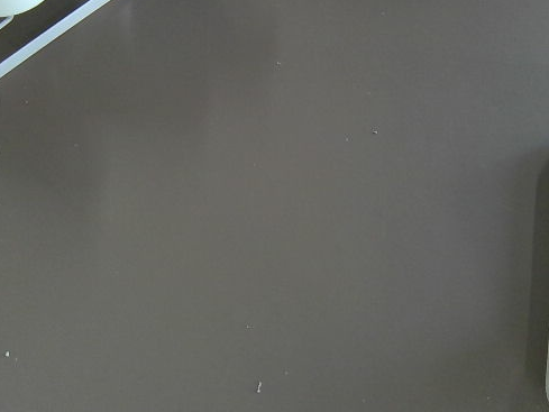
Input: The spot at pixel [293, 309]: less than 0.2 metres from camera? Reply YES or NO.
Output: NO.
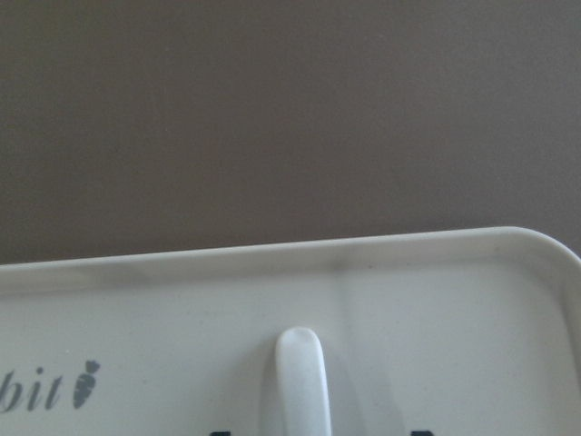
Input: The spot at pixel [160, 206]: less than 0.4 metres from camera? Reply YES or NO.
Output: YES.
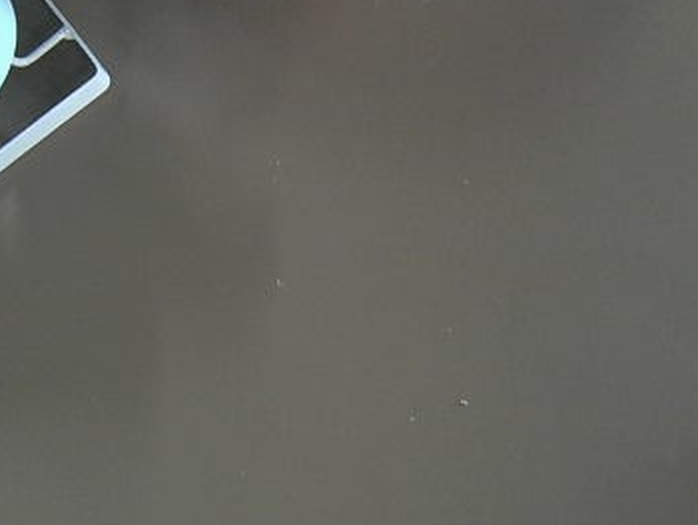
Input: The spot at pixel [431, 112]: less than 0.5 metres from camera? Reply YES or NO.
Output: YES.
